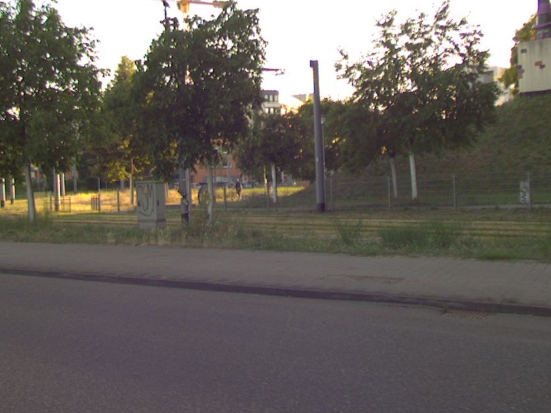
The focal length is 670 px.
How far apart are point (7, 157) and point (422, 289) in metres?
17.4

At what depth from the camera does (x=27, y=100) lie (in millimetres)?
20944

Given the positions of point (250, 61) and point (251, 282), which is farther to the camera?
point (250, 61)

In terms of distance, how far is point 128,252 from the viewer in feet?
48.2

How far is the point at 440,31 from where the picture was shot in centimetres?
2750

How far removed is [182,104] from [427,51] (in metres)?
14.6

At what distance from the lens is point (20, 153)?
73.6 ft

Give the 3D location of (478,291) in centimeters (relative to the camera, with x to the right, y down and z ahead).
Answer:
(264, 107, 915)

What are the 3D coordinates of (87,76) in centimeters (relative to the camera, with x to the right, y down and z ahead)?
(-567, -379, 1964)

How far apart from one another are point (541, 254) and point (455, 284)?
342 centimetres

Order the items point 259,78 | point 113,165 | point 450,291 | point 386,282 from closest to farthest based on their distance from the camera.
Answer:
point 450,291
point 386,282
point 259,78
point 113,165

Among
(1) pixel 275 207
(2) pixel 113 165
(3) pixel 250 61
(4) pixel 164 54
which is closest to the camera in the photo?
(4) pixel 164 54

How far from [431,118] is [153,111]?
13.6 m

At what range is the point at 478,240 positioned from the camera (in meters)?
17.3

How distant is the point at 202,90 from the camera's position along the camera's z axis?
52.8 feet

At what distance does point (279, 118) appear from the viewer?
3353cm

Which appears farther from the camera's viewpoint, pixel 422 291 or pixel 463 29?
pixel 463 29

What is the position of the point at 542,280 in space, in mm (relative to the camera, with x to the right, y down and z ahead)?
(3757, 1004, 9918)

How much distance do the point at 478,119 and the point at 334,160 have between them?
16530 millimetres

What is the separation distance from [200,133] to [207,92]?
1.01 m

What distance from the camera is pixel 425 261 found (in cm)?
1178

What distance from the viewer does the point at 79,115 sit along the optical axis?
1984cm

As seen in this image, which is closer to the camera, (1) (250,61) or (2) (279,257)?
(2) (279,257)
